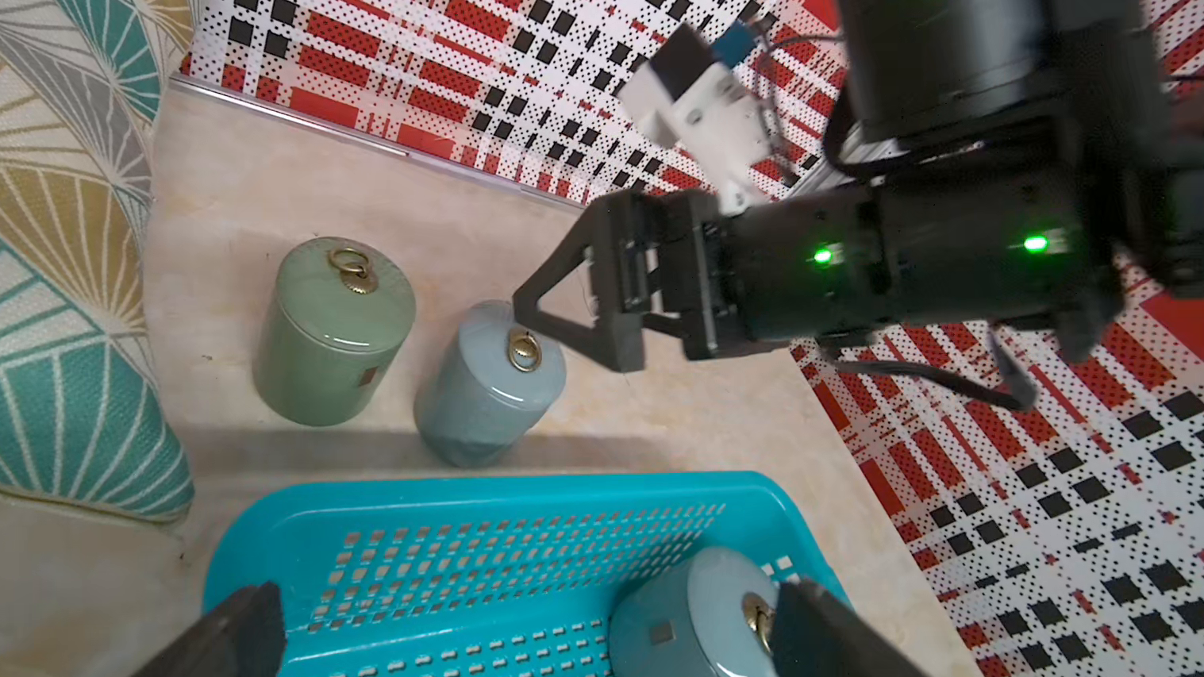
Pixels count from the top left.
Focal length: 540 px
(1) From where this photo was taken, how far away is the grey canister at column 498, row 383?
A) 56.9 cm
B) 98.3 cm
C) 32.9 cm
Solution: C
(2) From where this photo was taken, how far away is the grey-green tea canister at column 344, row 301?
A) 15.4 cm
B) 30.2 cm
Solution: B
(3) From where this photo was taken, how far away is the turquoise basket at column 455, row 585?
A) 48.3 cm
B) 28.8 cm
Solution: B
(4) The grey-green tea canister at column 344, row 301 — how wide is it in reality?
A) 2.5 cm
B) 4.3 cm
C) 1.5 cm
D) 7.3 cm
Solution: D
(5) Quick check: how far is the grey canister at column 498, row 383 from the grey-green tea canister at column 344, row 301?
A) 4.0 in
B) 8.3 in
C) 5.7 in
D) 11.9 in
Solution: A
